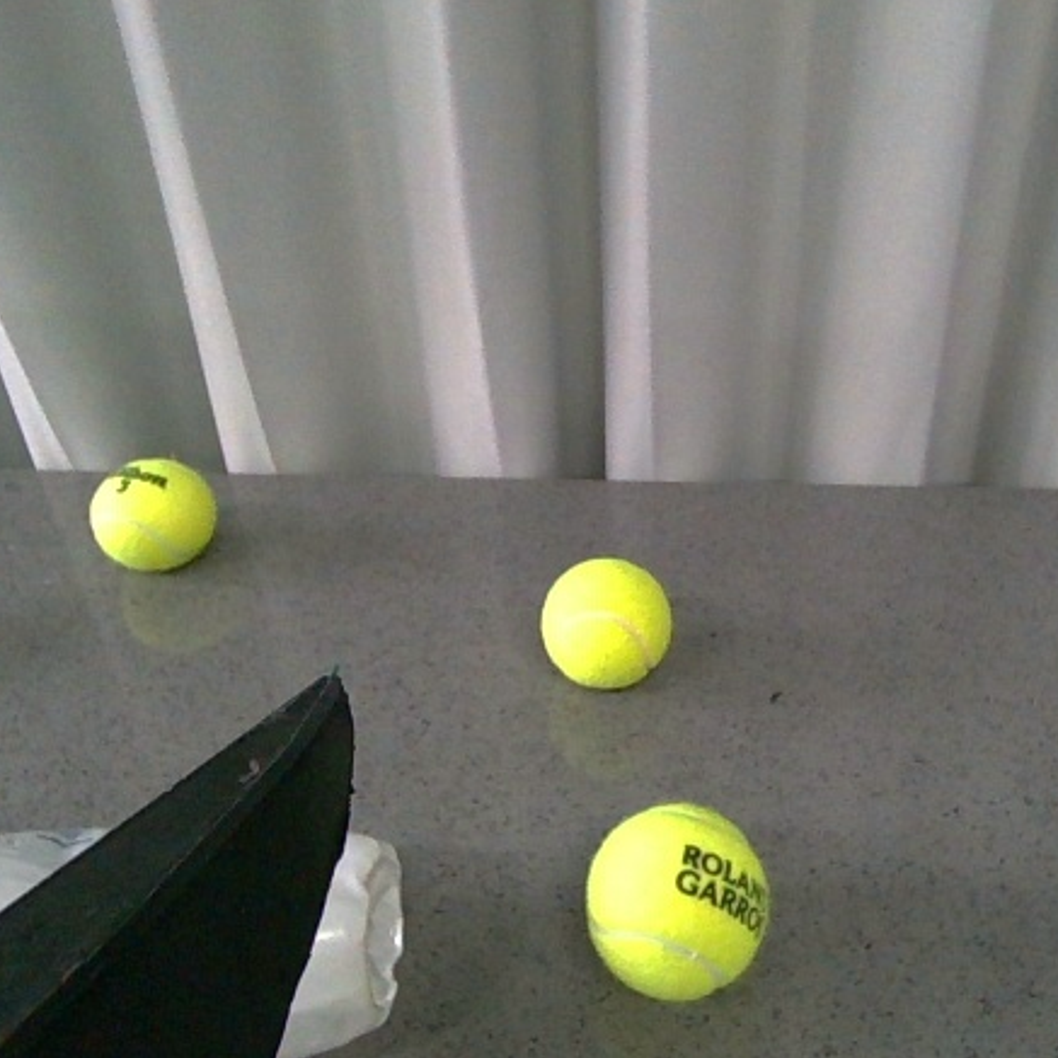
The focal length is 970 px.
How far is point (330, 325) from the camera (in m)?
0.678
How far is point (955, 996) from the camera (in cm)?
36.3
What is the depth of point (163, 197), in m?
0.593
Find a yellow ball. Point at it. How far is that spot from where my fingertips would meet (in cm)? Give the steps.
Where the fingertips would meet: at (740, 710), depth: about 10.0 cm
Yellow ball: at (676, 880), depth: about 33.3 cm
Ahead = object depth - fingertip depth = 33.3 - 10.0 = 23.3 cm
Right of the fingertips: about -0.4 cm
Down from the fingertips: about 11.1 cm
Straight-line distance = sqrt(ahead^2 + right^2 + down^2) = sqrt(23.3^2 + (-0.4)^2 + 11.1^2) = 25.8 cm
